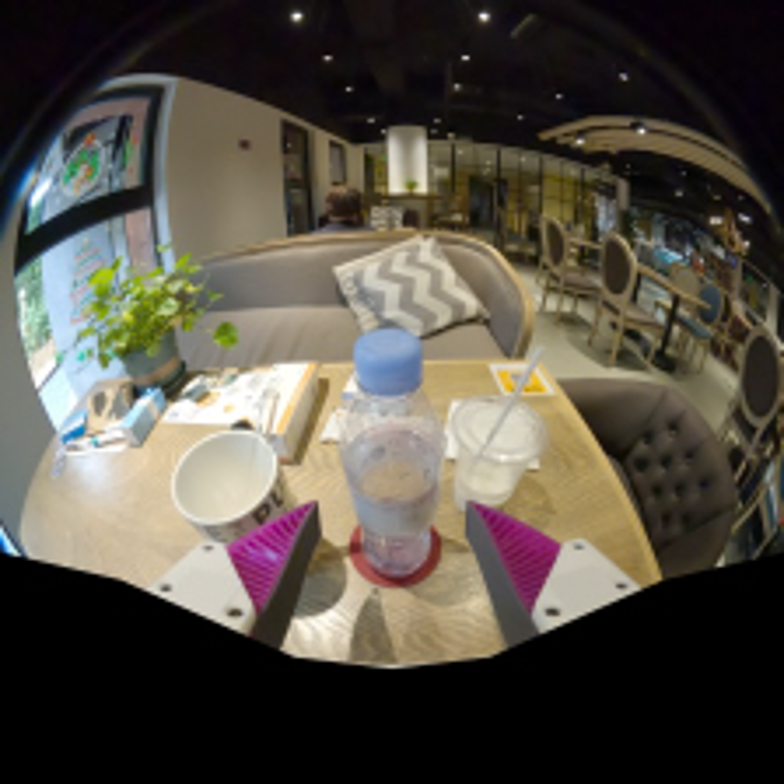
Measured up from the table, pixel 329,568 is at 0 centimeters.
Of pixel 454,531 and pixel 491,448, pixel 454,531 is lower.
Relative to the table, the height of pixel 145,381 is 5 centimeters.
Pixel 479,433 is 11 centimeters above the table.
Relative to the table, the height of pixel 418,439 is 18 centimeters.
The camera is 29 centimeters above the table.
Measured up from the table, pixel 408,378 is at 21 centimeters.
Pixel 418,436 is 18 centimeters above the table.
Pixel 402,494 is 15 centimeters above the table.
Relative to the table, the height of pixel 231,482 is 9 centimeters.
